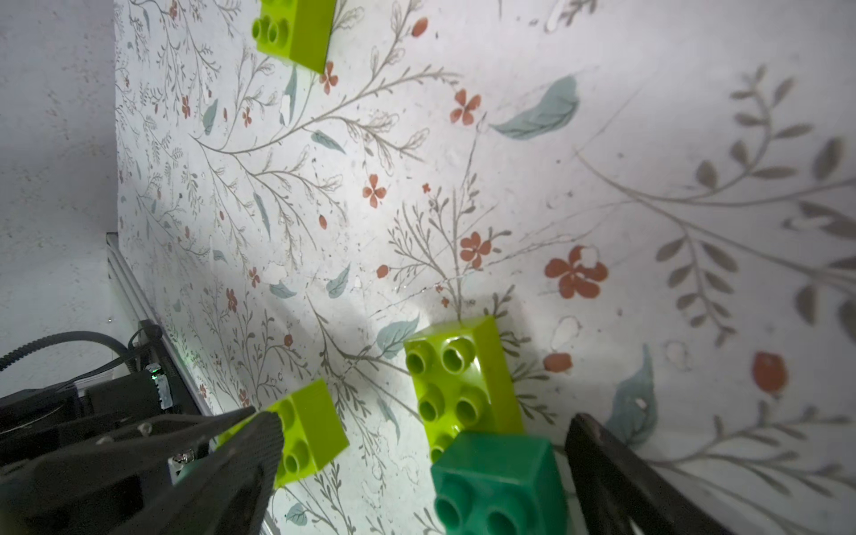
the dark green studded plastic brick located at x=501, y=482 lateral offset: Right 1.9 cm
